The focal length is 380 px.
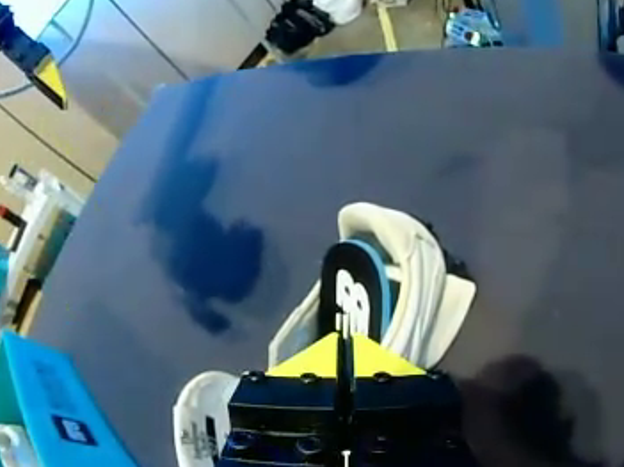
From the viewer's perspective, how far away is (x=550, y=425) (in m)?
0.20

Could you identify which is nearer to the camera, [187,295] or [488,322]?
[488,322]

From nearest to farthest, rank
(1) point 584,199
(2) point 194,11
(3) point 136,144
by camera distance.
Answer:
(1) point 584,199 < (3) point 136,144 < (2) point 194,11

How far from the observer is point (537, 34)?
571 millimetres

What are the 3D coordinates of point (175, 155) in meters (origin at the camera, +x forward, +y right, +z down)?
(0.658, -0.257, -0.139)

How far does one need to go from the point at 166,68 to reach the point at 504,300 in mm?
2219

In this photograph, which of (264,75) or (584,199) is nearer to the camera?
(584,199)

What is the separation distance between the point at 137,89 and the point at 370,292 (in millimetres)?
2150

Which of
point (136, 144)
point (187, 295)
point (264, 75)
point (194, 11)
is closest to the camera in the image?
point (187, 295)

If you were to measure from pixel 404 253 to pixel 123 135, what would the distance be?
2160mm

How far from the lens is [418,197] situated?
0.35 meters

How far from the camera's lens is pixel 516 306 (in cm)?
25.5

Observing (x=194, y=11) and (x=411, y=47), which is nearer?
(x=411, y=47)

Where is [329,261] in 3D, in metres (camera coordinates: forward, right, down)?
(0.247, 0.012, 0.019)

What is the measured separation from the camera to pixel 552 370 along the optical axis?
0.717 feet

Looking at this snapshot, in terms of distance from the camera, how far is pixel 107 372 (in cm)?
48.5

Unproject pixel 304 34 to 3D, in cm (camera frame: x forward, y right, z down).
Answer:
(212.6, -6.5, -124.1)

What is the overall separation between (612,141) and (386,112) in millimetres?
258

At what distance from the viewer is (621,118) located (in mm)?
255

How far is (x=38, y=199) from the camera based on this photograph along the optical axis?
1427mm

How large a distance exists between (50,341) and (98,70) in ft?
5.42

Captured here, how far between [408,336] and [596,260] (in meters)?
0.17

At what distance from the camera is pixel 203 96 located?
0.72 meters
